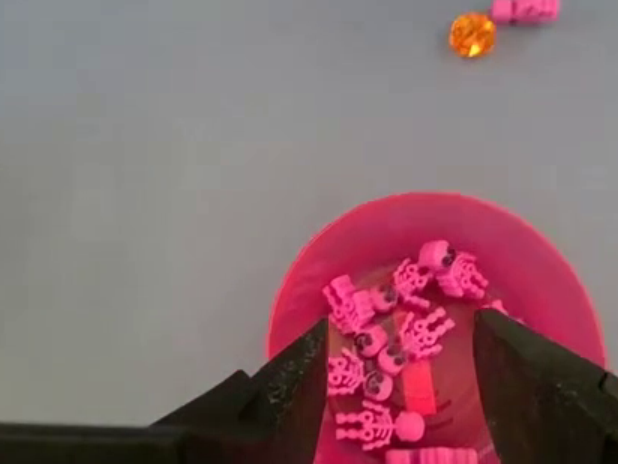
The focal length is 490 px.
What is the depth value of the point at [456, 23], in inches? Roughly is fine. 10 inches.
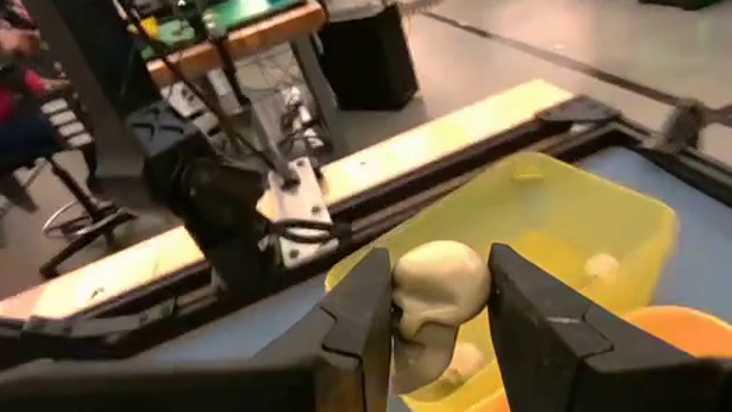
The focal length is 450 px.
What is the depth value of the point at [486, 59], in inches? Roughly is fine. 115 inches.
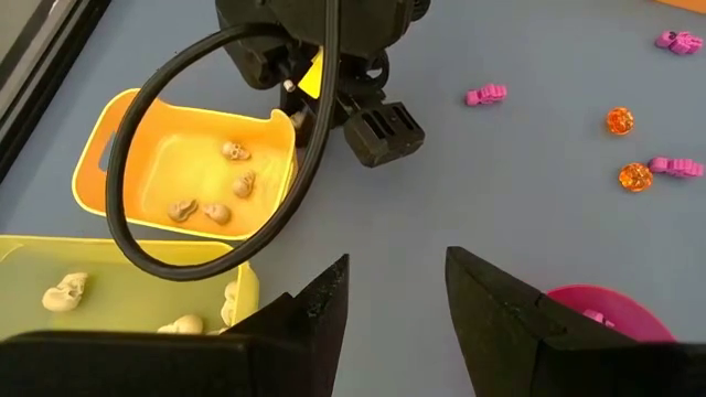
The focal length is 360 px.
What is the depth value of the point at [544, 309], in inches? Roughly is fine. 3 inches.
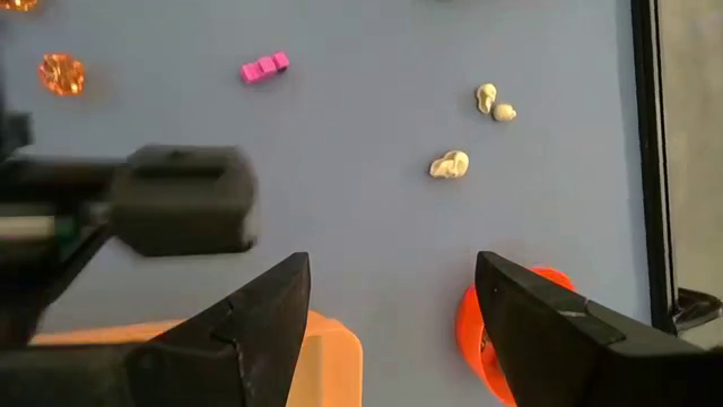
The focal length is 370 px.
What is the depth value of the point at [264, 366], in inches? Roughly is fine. 3 inches.
